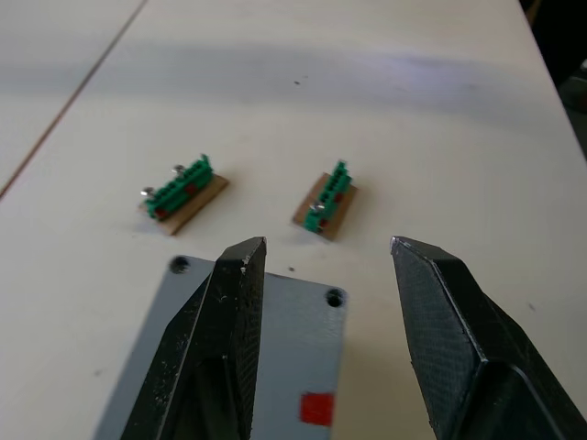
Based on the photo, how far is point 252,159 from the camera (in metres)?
0.246

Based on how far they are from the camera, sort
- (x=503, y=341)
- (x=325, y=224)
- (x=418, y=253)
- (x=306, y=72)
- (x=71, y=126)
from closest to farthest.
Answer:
(x=503, y=341)
(x=418, y=253)
(x=325, y=224)
(x=71, y=126)
(x=306, y=72)

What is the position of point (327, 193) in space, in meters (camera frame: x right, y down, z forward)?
(0.020, -0.015, 0.212)

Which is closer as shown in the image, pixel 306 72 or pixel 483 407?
pixel 483 407

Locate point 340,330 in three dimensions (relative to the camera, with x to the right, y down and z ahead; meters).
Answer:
(0.017, 0.040, 0.130)

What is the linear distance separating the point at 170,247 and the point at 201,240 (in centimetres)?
1.8

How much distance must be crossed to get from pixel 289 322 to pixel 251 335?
5.8 centimetres

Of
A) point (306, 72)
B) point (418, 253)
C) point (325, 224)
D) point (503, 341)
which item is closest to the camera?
point (503, 341)

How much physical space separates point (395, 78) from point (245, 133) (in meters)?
0.141

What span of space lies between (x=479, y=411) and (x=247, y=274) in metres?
0.049

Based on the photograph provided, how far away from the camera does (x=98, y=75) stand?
0.287 meters

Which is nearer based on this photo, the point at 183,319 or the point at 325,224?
the point at 183,319

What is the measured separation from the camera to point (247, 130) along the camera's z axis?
260 mm

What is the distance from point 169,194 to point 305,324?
120mm

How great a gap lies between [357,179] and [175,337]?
0.633ft

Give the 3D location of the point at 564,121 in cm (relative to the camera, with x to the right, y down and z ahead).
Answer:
(21.7, -7.9, 28.6)

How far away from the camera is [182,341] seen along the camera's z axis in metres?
0.062

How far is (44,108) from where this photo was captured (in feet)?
0.862

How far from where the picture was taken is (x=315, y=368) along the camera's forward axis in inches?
4.81

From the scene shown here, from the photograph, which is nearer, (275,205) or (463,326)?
(463,326)

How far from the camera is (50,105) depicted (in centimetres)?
26.5

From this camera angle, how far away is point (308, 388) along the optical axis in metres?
0.118

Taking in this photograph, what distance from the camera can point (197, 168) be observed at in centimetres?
22.1
